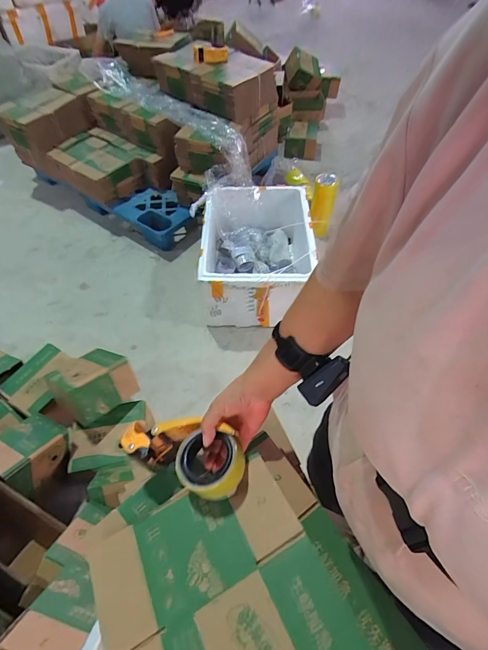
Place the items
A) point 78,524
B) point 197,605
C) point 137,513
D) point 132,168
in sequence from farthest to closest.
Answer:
point 132,168 > point 78,524 > point 137,513 > point 197,605

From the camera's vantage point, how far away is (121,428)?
1123mm

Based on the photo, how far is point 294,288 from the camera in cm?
136.9

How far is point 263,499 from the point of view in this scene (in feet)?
1.55

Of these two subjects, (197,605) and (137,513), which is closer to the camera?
(197,605)

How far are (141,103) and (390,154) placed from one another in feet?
8.05

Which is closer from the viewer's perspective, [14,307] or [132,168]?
[14,307]

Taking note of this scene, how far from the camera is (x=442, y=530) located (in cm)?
19.9

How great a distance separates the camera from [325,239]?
199.8 centimetres

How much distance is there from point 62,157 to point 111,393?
1602 millimetres

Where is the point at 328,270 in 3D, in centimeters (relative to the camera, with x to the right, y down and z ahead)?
(7.5, -4.8, 30.7)

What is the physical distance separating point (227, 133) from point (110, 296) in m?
1.11

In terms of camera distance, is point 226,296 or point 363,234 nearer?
point 363,234

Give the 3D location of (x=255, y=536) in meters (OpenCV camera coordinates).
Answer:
(0.015, 0.273, 0.445)

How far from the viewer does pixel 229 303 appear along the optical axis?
4.684 ft

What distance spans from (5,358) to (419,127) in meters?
1.55

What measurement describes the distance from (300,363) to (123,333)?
1291 mm

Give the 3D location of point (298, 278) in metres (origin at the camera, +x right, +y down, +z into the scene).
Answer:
(0.213, -0.182, 1.338)

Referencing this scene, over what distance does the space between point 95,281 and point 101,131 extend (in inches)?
45.47

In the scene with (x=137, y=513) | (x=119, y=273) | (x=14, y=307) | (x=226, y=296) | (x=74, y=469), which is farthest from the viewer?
(x=119, y=273)

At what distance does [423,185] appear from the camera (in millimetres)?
198

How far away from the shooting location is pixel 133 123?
82.42 inches

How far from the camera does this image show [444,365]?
186 mm
